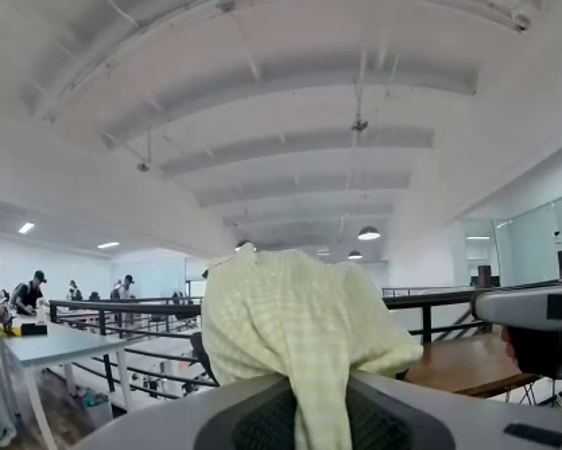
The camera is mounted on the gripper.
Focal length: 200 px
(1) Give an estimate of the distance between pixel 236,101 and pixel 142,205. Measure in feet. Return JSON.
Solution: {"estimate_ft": 8.5}
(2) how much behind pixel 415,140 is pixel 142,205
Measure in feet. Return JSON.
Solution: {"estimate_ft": 2.0}
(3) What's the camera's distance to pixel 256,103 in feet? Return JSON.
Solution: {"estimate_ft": 9.1}
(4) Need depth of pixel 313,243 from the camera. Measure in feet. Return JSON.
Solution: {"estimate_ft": 19.4}
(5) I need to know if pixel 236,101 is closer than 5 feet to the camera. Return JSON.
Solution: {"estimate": false}
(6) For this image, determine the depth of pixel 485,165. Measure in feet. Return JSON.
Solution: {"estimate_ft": 6.5}
